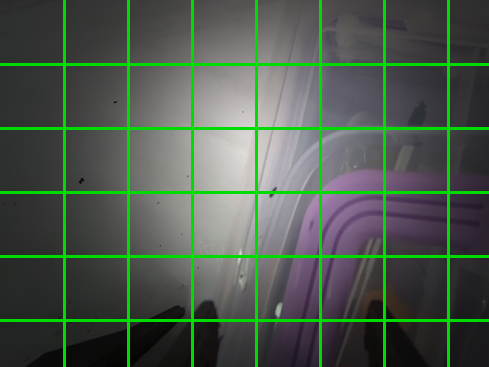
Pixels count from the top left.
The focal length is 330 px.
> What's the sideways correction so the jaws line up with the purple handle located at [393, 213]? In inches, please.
1.2 in to the right
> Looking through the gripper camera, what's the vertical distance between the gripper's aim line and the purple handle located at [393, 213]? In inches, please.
1.0 in up
